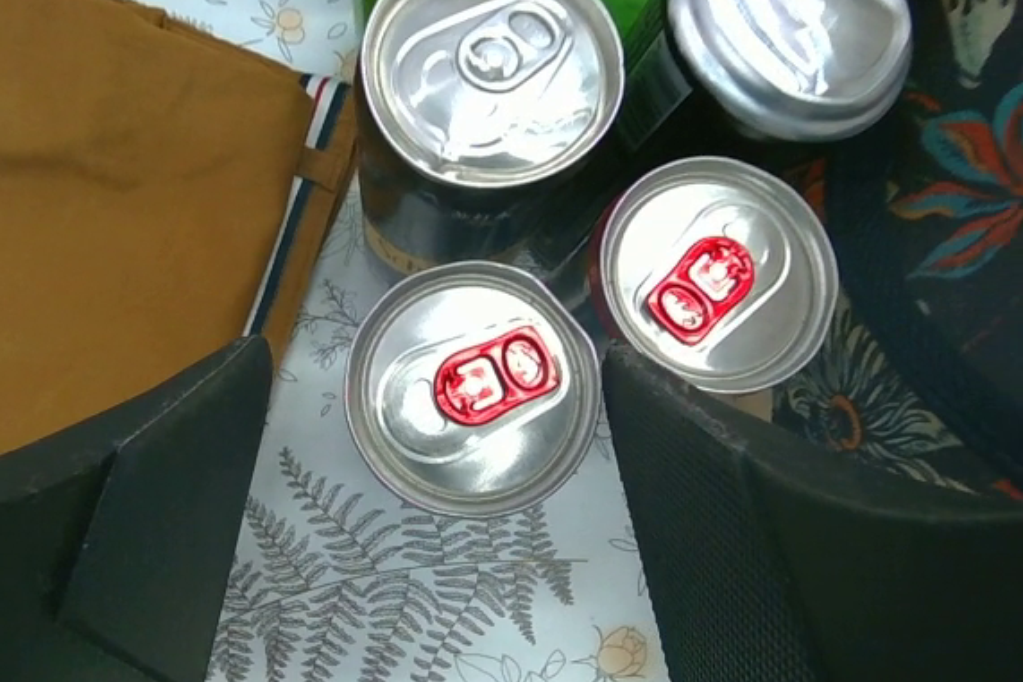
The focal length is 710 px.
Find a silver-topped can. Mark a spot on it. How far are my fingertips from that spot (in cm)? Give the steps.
Where the fingertips would meet: pixel (430, 358), depth ≈ 14.9 cm
Silver-topped can: pixel (473, 396), depth ≈ 13.4 cm
Ahead = object depth - fingertip depth = 13.4 - 14.9 = -1.5 cm
Right of the fingertips ≈ 0.8 cm
Down from the fingertips ≈ 0.6 cm
Total distance = √(ahead² + right² + down²) = √((-1.5)² + 0.8² + 0.6²) = 1.8 cm
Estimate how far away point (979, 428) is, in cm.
14.2
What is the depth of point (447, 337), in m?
0.139
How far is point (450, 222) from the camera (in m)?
0.155
